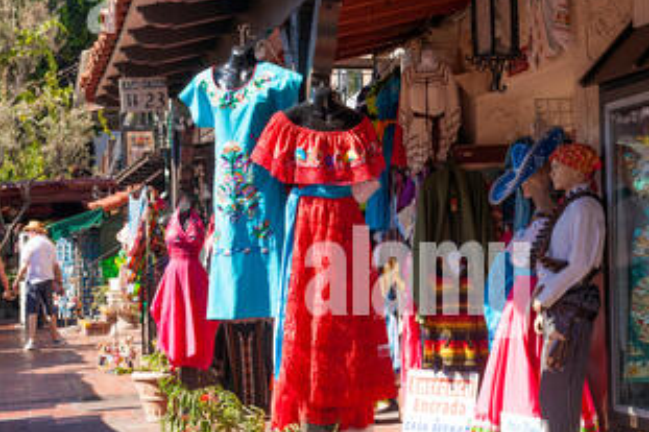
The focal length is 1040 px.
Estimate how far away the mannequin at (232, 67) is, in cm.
548.8
